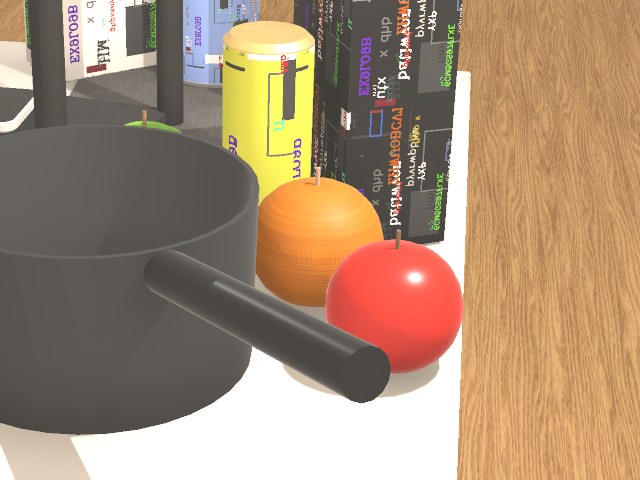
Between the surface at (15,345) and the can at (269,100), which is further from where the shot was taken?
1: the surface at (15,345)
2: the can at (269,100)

2: the can at (269,100)

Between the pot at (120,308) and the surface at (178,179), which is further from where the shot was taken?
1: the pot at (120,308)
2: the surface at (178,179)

2: the surface at (178,179)

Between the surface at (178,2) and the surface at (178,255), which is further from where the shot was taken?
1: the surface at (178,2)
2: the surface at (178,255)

1: the surface at (178,2)

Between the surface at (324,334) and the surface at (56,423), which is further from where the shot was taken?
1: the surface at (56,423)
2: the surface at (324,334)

1: the surface at (56,423)

